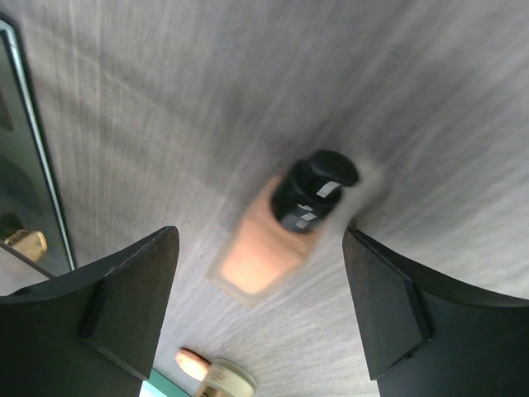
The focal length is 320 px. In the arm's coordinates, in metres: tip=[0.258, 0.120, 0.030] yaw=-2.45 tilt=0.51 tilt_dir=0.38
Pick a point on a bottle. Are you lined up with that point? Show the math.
Bottle: at (273, 240)
Spot straight below the gripper: (259, 237)
Error right in the image ~ 0.010 m
Error up in the image ~ 0.011 m
Image right, in the arm's axes = (cos(yaw), sin(yaw)) = (cos(-2.45), sin(-2.45)) = (-0.770, -0.638)
Image up, in the arm's axes = (-sin(yaw), cos(yaw)) = (0.638, -0.770)
Move = error right * image right + error up * image up = 0.010 * (-0.770, -0.638) + 0.011 * (0.638, -0.770) = (-0.001, -0.015) m
New position = tip + move = (0.258, 0.120) + (-0.001, -0.015) = (0.257, 0.105) m
Distance to move = sqrt((-0.001)**2 + (-0.015)**2) = 0.015 m
Lined up (within 0.02 m)? 0.015 < 0.02, so yes
